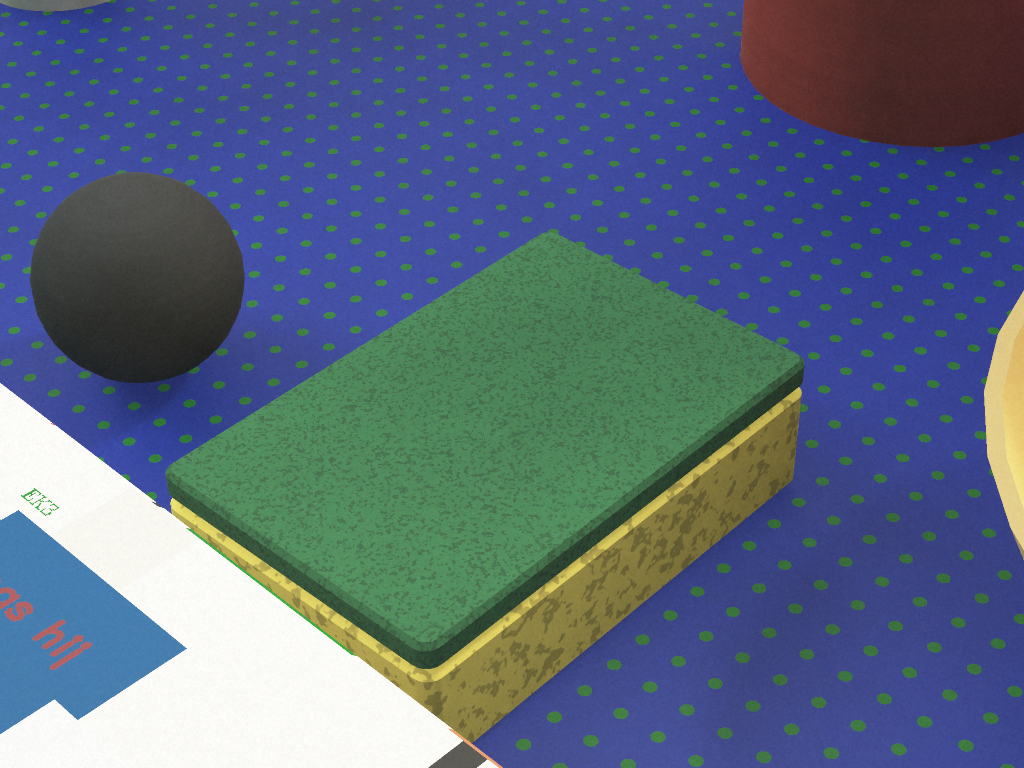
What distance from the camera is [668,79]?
0.50 meters

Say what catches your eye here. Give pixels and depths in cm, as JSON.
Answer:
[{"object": "sponge", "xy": [501, 473], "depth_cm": 33.5}]

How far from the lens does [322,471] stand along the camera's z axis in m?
0.34

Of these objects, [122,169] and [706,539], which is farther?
[122,169]

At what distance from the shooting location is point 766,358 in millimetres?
360

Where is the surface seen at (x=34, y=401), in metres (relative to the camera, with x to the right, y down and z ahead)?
(-0.099, 0.004, 0.402)

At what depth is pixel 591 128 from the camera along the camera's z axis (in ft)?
1.59

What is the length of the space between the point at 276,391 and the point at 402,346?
0.161 ft

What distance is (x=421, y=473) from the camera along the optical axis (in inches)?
13.21

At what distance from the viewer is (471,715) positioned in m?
0.32

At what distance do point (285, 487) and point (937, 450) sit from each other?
134 mm

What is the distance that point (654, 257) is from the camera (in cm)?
44.0

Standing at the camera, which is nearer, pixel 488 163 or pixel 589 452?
pixel 589 452

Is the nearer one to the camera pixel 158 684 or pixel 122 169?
pixel 158 684

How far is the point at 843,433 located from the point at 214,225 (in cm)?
13.3

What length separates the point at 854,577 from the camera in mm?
358

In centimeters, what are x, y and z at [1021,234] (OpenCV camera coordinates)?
(11.7, -3.4, 44.5)

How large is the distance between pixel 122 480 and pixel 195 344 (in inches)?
6.25
